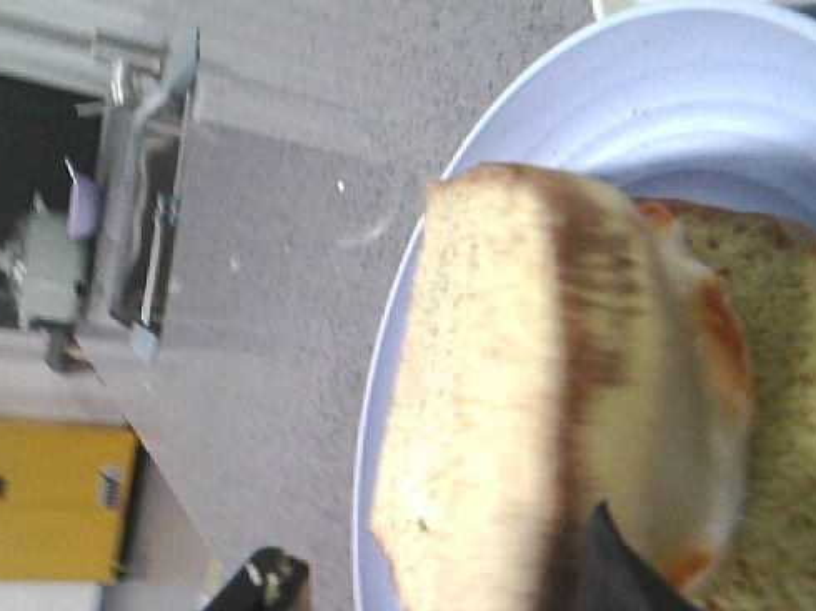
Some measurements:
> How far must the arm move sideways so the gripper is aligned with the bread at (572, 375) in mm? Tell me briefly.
Something like 22 mm to the right.
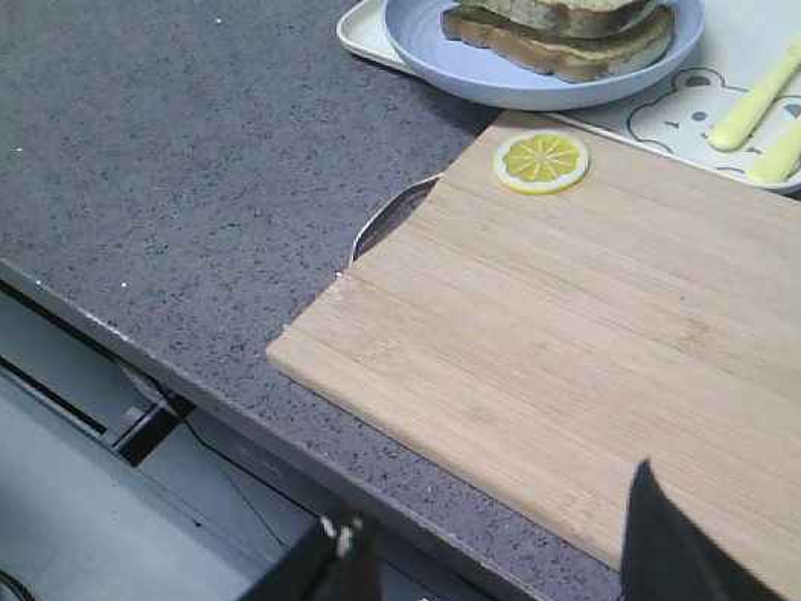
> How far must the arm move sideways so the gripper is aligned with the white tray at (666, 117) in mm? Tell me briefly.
Something like 117 mm to the right.
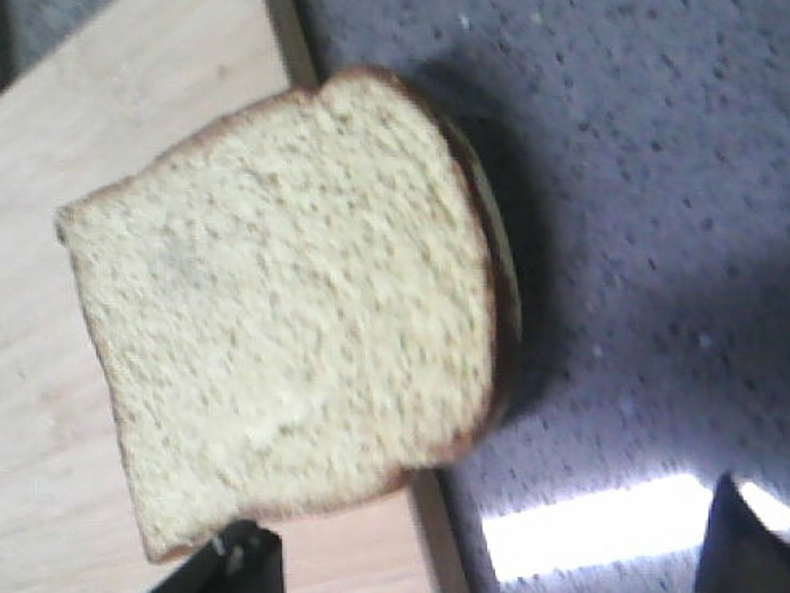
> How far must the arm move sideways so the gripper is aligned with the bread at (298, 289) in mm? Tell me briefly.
Something like 51 mm to the left.
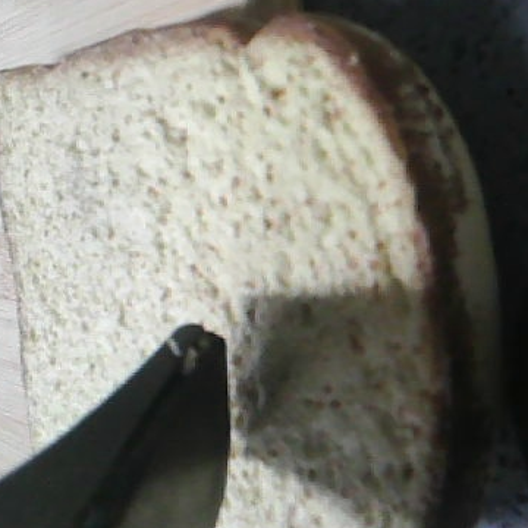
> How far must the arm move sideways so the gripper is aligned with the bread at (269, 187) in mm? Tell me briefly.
Something like 17 mm to the left.
